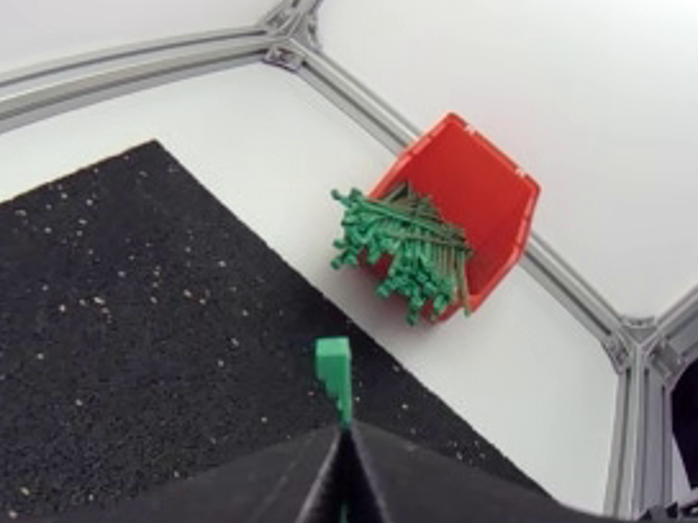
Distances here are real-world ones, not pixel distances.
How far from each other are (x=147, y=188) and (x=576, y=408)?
524 mm

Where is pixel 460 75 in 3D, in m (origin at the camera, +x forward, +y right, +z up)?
(0.765, 0.154, 0.257)

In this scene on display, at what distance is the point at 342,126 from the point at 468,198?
0.680 feet

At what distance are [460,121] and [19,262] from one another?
19.89 inches

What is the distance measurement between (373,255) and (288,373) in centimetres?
10.9

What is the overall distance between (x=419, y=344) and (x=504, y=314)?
17.3cm

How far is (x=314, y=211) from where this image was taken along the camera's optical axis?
60.9 centimetres

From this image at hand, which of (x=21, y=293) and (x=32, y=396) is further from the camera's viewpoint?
(x=21, y=293)

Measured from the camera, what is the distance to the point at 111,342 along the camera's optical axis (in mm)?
361

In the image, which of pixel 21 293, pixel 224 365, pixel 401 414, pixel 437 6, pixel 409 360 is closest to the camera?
pixel 21 293

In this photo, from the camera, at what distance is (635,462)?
0.572 metres

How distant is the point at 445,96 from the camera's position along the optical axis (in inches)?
30.98

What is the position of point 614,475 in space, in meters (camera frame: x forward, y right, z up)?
(0.578, 0.302, -0.240)

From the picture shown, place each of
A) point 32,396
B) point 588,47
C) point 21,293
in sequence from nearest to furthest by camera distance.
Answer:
point 32,396 < point 21,293 < point 588,47

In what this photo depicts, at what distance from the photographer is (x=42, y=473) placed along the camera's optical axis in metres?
0.278

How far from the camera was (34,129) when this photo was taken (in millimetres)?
465

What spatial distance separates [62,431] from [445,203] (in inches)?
20.60

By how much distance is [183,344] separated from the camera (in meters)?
0.393

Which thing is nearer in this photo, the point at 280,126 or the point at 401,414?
the point at 401,414

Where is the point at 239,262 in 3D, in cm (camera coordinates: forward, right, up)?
(47.9, -9.1, -0.1)

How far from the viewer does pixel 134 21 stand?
1.829 ft

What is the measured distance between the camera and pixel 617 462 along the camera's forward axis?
1.946 ft
